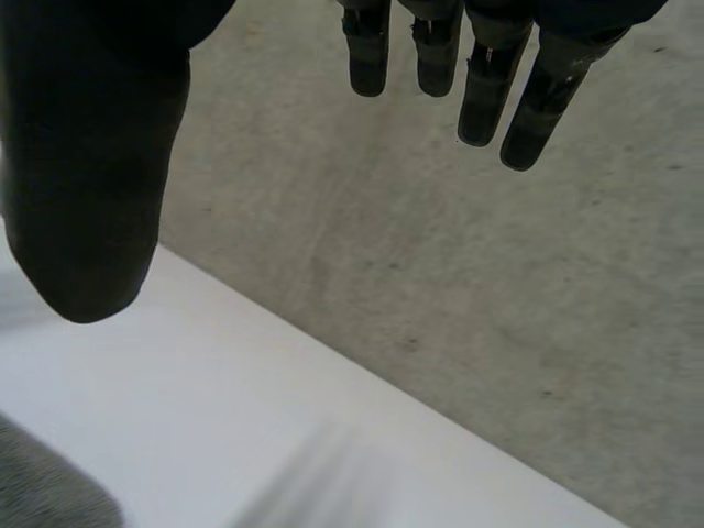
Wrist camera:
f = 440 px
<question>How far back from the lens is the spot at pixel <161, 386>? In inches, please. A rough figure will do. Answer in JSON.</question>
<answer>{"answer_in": 18}</answer>
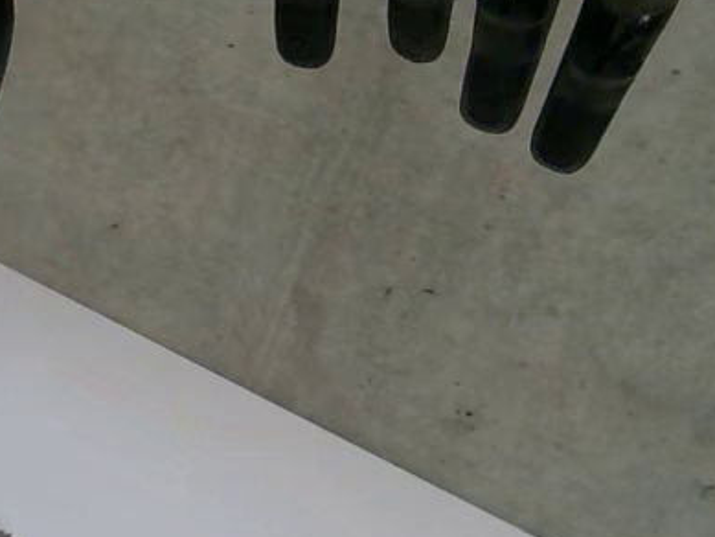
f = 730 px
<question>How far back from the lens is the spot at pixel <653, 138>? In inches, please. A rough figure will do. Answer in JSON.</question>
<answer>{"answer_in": 24}</answer>
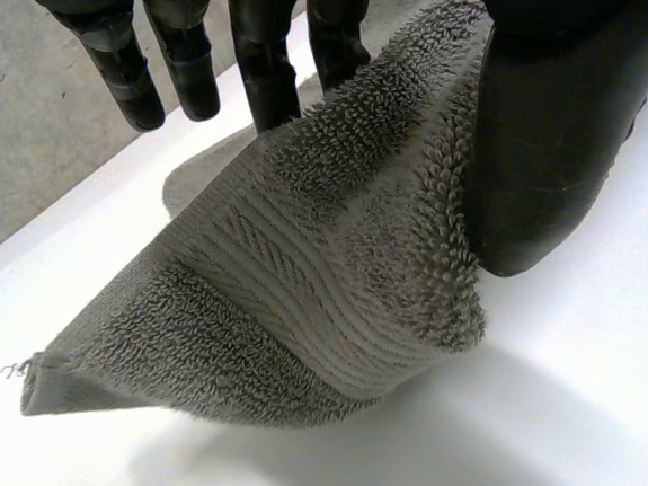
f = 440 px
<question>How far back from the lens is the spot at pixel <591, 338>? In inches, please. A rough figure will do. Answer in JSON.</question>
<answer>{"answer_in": 10}</answer>
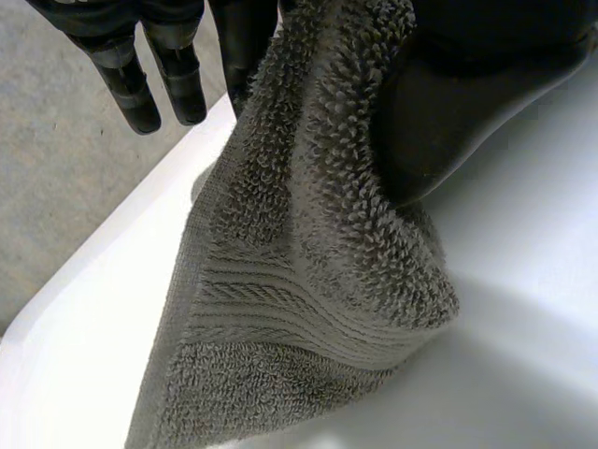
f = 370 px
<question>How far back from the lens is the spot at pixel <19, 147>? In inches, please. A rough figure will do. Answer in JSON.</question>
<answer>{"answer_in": 22}</answer>
